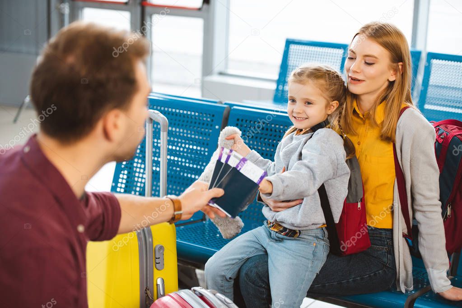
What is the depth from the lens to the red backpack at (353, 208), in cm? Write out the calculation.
Edge pixels: (347, 158), (361, 251)
True span across the line of sight ~ 36.6 cm
Apparent span = sqrt((361 - 347)**2 + (251 - 158)**2) = 94 px
Focal length ~ 510 px
Distance = focal length * true span / apparent span = 510 * 36.6 / 94 = 198.6 cm
